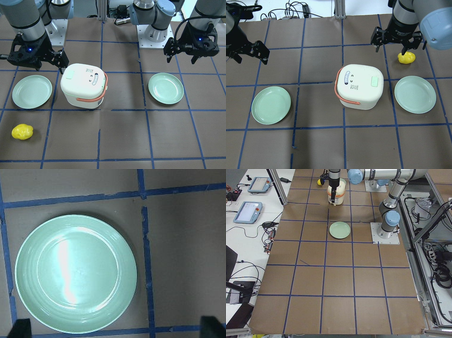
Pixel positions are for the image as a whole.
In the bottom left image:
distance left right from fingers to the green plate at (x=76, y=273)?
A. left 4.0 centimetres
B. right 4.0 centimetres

A.

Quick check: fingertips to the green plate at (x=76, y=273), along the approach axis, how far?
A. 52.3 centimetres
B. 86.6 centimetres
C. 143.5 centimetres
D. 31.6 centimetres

D.

